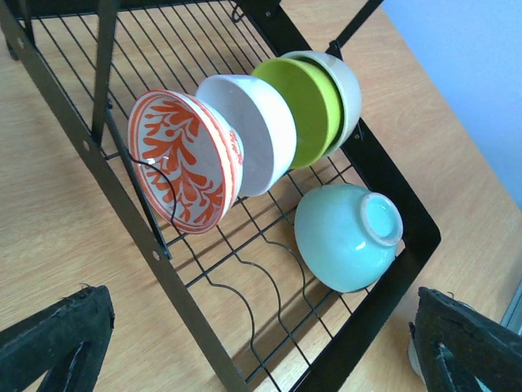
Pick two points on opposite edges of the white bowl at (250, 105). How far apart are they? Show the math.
Actual size ≈ 9.1 cm
Edge pixels: (230, 75), (277, 179)
Size in pixels = √((277 − 230)² + (179 − 75)²) = 114 px
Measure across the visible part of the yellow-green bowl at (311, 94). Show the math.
Actual size ≈ 9.5 cm
Edge pixels: (284, 58), (323, 152)
Size in pixels = √((323 − 284)² + (152 − 58)²) = 102 px
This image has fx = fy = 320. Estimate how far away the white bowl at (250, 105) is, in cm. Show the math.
Distance from the camera = focal length × actual size ÷ size in pixels = 320 × 9.1 ÷ 114 = 25.5 cm
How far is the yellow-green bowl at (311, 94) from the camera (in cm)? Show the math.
Distance from the camera = focal length × actual size ÷ size in pixels = 320 × 9.5 ÷ 102 = 29.8 cm
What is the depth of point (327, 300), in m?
0.34
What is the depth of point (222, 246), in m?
0.31
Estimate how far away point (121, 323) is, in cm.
24.9
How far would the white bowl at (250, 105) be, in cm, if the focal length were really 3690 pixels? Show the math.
Distance from the camera = focal length × actual size ÷ size in pixels = 3690 × 9.1 ÷ 114 = 294.6 cm
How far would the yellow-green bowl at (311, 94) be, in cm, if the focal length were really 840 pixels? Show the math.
Distance from the camera = focal length × actual size ÷ size in pixels = 840 × 9.5 ÷ 102 = 78.2 cm
